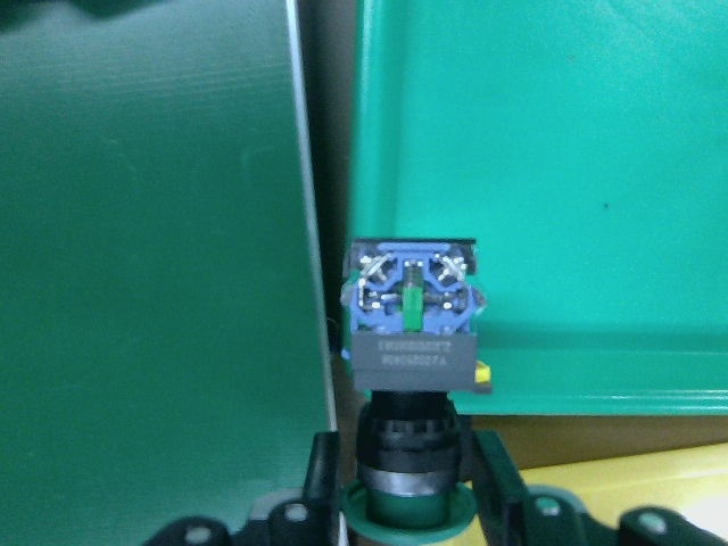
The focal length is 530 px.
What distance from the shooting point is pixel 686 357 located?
0.815ft

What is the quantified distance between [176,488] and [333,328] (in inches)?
3.50

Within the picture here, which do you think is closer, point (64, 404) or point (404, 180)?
point (64, 404)

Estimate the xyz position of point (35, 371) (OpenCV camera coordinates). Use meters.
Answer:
(-0.105, 0.032, 0.164)

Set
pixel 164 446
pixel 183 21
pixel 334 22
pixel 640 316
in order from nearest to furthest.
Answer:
pixel 183 21, pixel 164 446, pixel 334 22, pixel 640 316

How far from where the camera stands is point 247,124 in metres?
0.156

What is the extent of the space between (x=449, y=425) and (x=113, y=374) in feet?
0.351

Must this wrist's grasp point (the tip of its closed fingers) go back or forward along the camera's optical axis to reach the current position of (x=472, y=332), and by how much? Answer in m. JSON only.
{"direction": "back", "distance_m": 0.029}

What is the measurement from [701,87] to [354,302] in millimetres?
198

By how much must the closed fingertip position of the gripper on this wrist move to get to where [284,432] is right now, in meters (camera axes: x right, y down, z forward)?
(-0.039, -0.006, 0.013)

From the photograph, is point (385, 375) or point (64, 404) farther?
point (64, 404)

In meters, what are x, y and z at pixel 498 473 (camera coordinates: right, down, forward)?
(0.030, 0.048, 0.123)

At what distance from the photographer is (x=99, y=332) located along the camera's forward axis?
0.537 ft

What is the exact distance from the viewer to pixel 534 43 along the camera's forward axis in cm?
22.3

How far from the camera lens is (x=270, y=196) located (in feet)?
0.523

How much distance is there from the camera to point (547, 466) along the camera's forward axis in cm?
23.5

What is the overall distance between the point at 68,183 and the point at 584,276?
0.209 metres

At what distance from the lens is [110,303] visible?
16.2cm

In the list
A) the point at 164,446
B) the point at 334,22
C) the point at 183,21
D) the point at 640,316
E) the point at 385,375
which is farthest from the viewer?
the point at 640,316

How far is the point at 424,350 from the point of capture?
0.127 meters

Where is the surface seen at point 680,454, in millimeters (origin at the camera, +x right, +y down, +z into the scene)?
(138, 82, 233)

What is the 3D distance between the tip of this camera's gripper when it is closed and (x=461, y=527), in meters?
0.040

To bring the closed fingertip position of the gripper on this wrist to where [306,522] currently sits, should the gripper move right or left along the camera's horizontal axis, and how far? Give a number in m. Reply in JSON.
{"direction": "left", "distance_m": 0.024}

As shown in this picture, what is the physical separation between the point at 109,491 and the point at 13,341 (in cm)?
5.8

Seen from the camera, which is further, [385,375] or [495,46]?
[495,46]

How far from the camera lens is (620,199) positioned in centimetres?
23.6

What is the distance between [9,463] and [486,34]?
237mm
